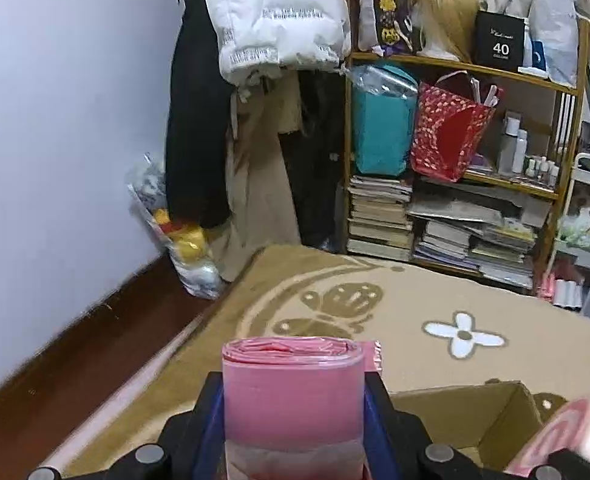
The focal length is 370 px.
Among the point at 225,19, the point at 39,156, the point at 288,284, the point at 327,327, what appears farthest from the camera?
the point at 39,156

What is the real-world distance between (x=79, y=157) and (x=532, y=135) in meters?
1.401

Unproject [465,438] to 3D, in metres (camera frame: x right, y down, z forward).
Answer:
(0.158, 0.178, 0.283)

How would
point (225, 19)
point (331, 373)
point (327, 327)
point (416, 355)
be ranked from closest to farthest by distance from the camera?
point (331, 373), point (416, 355), point (327, 327), point (225, 19)

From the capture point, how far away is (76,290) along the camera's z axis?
0.999 m

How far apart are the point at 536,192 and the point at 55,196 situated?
4.496 ft

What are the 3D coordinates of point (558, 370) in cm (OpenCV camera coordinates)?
(34.0, 15.6, 37.3)

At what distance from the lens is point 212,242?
1.171 meters

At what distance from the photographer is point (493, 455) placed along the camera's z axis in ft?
0.857

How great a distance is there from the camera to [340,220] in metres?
1.239

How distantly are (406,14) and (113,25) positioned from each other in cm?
84.8

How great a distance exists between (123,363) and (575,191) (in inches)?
60.27

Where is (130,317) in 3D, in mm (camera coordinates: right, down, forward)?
(-564, 253, 1178)

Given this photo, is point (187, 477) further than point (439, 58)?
No

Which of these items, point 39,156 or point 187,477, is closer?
point 187,477

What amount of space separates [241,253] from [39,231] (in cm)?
63.8

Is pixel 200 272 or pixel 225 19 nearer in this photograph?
pixel 225 19

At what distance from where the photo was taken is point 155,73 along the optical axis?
106.6 cm

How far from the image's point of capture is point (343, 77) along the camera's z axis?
3.412 ft

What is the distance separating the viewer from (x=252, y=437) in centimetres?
9.7

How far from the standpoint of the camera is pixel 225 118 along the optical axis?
0.982 meters

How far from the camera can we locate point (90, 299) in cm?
105.5

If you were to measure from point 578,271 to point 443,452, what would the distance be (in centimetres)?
145.9
